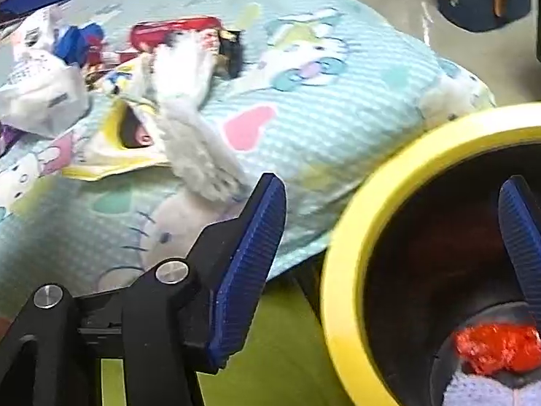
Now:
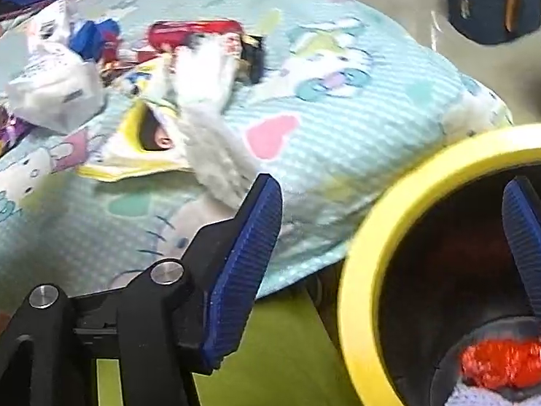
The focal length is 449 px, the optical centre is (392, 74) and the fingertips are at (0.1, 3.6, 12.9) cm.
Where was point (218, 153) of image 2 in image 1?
[194, 146]
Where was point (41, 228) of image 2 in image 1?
[30, 231]
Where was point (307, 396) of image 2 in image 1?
[300, 389]
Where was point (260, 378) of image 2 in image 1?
[251, 371]
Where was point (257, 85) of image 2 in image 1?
[236, 79]
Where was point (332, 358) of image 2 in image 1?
[323, 351]
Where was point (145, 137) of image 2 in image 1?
[126, 135]
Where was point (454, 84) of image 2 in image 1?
[431, 68]
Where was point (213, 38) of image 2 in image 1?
[190, 35]
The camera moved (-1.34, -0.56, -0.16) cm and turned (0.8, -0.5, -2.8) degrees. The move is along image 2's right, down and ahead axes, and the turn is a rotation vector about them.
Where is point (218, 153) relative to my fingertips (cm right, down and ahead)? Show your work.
Match in image 1: (194, 146)
Lens distortion: too large to triangulate
Depth by eye: about 21.7 cm
Right of the camera: about -9.0 cm
Down from the camera: about 4.1 cm
Offset = (right, down, depth) - fingertips = (-9.0, 4.1, 21.7) - (0.1, 3.6, 12.9) = (-9.1, 0.5, 8.8) cm
Between the fingers? no
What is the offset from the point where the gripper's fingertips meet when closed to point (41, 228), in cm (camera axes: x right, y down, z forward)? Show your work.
Match in image 1: (30, 231)
Lens distortion: too large to triangulate
Depth by eye: about 20.7 cm
Right of the camera: about -22.4 cm
Down from the camera: about 9.8 cm
Offset = (right, down, depth) - fingertips = (-22.4, 9.8, 20.7) - (0.1, 3.6, 12.9) = (-22.5, 6.2, 7.8) cm
Between the fingers? no
